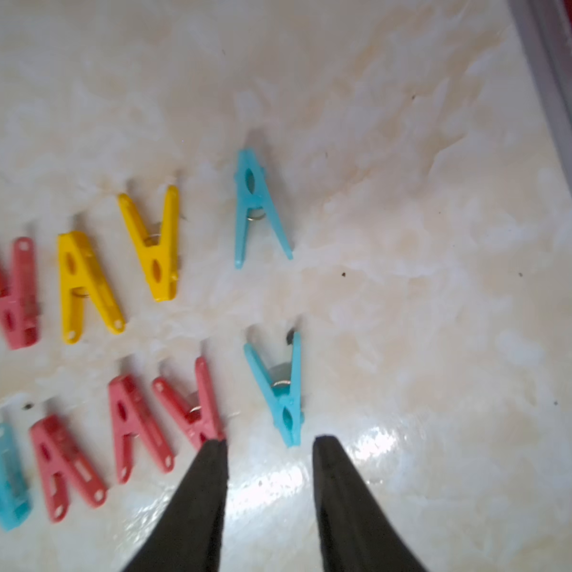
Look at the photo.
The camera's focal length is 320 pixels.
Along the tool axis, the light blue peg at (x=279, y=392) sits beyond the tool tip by 7 cm.
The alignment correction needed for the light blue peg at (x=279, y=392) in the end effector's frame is 1 cm to the right and 4 cm down.
